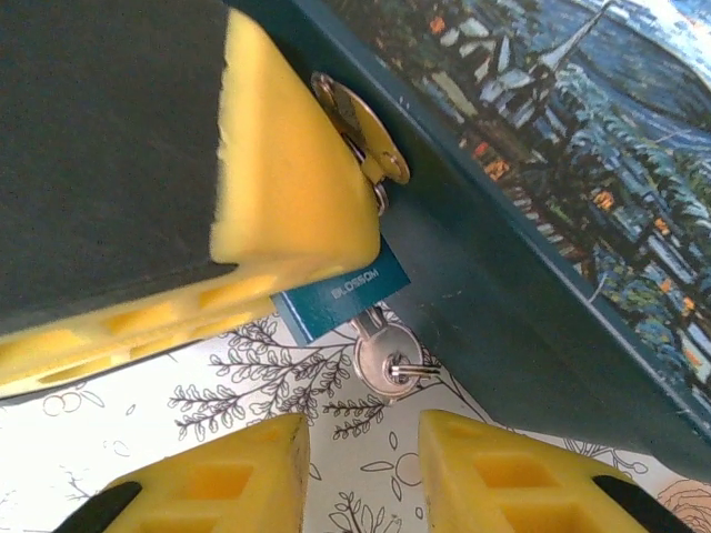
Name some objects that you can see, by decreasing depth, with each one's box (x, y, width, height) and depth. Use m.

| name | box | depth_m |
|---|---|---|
| silver key | [351, 306, 88, 98] | 0.129 |
| dark teal painted box | [231, 0, 480, 480] | 0.060 |

